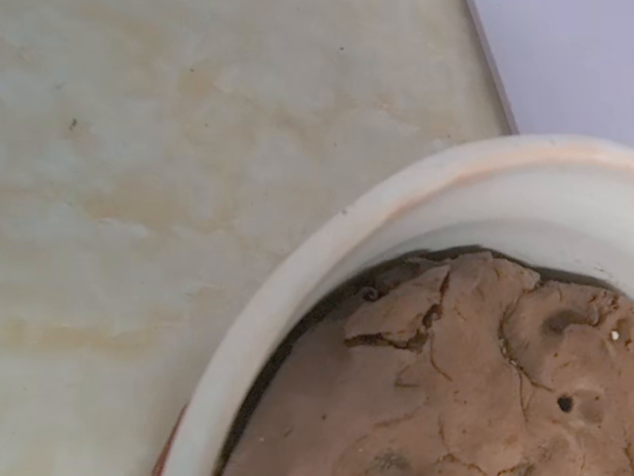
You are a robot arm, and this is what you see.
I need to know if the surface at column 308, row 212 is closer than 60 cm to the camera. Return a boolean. true
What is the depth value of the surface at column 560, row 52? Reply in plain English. It's 37 cm away.
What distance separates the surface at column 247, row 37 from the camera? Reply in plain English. Close to 33 cm.
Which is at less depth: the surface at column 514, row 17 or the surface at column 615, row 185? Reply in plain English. Closer: the surface at column 615, row 185
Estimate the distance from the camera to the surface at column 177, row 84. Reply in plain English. I'd say 32 cm.
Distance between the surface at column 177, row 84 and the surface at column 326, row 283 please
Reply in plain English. Around 19 cm, point to point.
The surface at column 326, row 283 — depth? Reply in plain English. 15 cm from the camera.
